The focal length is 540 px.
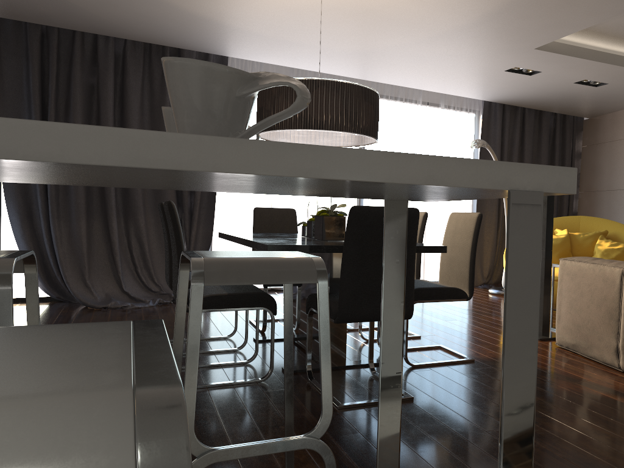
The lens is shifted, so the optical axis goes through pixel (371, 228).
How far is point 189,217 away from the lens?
5.65m

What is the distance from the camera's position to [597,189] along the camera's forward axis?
7.87 m

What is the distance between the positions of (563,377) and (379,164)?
289cm

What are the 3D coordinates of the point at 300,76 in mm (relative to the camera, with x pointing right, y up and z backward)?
(-832, 1807, -6364)

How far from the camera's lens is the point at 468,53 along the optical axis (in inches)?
202

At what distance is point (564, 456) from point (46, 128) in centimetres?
215

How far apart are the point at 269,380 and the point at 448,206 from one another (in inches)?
195

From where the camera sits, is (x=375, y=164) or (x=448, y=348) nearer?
(x=375, y=164)

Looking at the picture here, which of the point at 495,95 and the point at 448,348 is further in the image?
the point at 495,95

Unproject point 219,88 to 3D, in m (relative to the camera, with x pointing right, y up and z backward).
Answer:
(-0.20, 0.19, -0.71)

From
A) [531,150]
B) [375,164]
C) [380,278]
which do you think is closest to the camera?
[375,164]

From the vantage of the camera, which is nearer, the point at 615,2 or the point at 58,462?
the point at 58,462

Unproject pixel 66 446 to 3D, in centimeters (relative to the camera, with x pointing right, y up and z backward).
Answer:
(-17, -12, -30)

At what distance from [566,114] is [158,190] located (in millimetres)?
5701

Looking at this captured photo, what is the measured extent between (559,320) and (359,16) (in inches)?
109

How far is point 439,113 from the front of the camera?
737 cm

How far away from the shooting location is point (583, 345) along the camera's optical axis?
3596 millimetres

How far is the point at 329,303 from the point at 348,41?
3.04 m

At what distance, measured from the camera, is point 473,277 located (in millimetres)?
3444

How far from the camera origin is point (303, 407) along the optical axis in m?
2.54

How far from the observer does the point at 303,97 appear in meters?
0.70

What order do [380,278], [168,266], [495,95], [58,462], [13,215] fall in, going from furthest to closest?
[495,95] → [13,215] → [168,266] → [380,278] → [58,462]

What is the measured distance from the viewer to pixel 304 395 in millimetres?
2707
